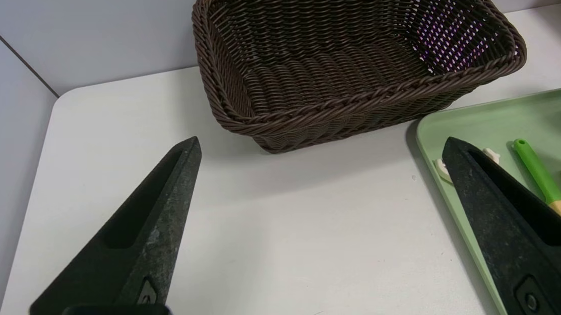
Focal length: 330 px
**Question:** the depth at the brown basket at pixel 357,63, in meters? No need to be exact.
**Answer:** 0.42 m

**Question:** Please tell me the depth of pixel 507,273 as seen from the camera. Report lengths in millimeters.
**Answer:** 82 mm

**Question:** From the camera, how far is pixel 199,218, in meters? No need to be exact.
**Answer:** 0.33 m

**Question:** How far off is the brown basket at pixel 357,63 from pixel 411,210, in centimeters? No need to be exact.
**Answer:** 20 cm

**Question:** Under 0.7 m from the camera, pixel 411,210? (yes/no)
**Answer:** yes

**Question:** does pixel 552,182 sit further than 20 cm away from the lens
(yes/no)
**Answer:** yes

